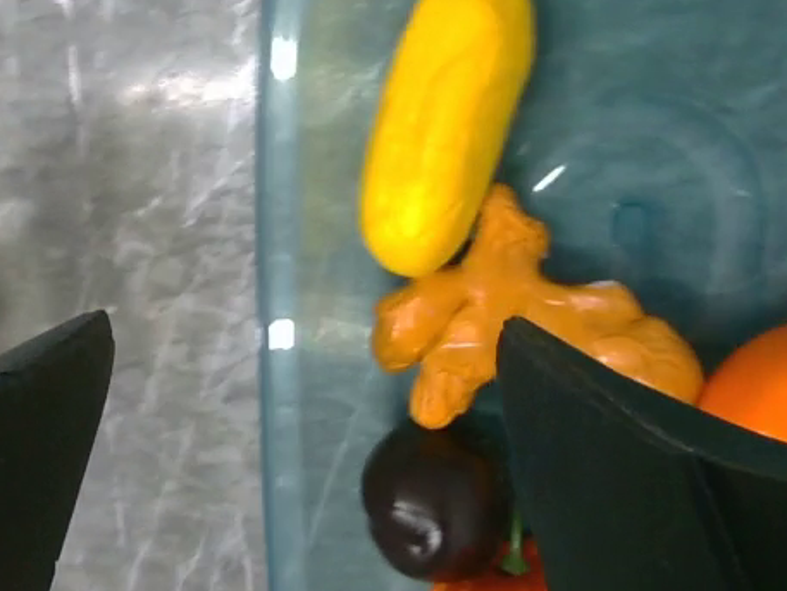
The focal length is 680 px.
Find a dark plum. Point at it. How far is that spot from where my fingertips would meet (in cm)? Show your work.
Where the fingertips would meet: pixel (298, 332), depth ≈ 14.9 cm
Dark plum: pixel (433, 493), depth ≈ 26.1 cm
Ahead = object depth - fingertip depth = 26.1 - 14.9 = 11.2 cm
Right of the fingertips ≈ 4.8 cm
Down from the fingertips ≈ 7.6 cm
Straight-line distance = √(ahead² + right² + down²) = √(11.2² + 4.8² + 7.6²) = 14.4 cm
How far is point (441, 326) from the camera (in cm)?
27.4
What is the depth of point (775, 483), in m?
0.061
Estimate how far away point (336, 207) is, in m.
0.308
